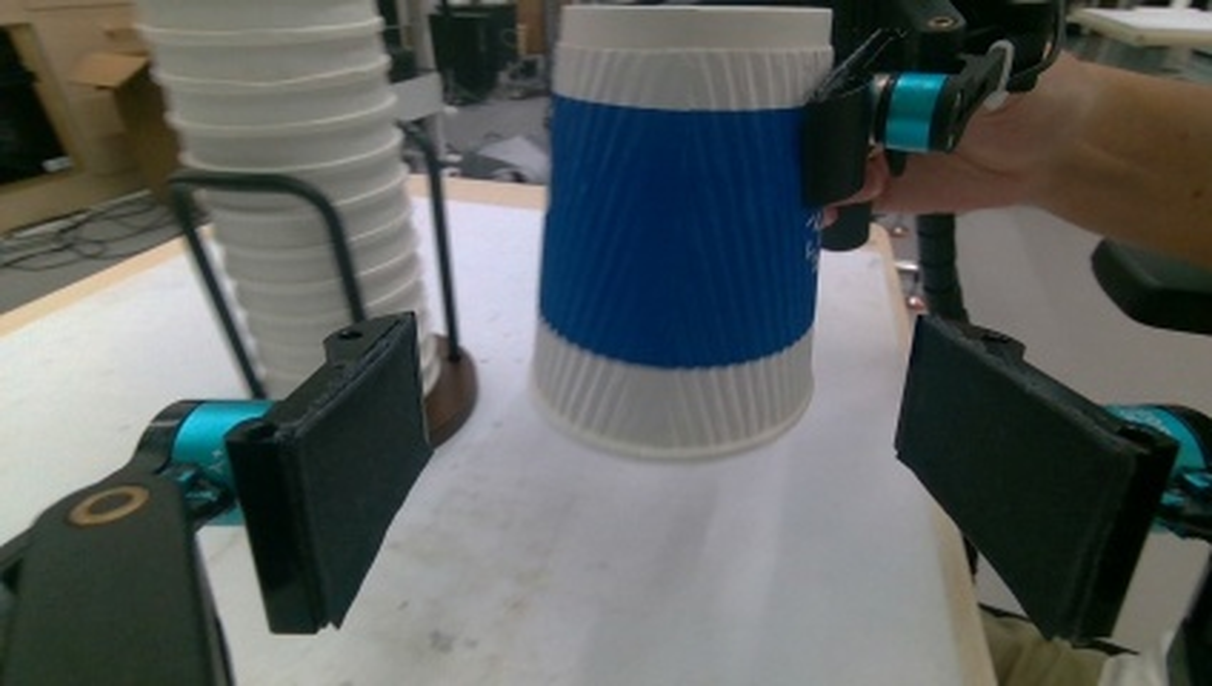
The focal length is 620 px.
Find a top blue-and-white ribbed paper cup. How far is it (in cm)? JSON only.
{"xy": [670, 364], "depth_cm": 13.1}
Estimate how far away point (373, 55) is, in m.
0.223
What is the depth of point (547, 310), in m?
0.145
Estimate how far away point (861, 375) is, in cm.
33.6
